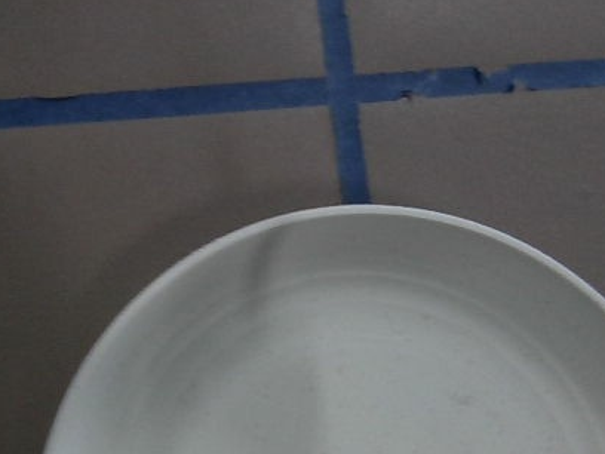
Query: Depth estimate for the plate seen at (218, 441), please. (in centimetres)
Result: The camera is 21.9 centimeters from the plate seen at (218, 441).
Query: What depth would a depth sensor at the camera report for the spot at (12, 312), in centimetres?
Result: About 22.1 centimeters.
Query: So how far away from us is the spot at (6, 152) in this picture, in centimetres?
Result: It's 22.9 centimeters away.
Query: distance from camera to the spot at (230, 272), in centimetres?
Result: About 21.1 centimeters.
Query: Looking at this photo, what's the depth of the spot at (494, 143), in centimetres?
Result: Depth: 24.8 centimeters.
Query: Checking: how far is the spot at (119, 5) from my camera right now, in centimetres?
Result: It's 24.1 centimeters away.
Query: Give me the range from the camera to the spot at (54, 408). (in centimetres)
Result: 21.8 centimeters from the camera.
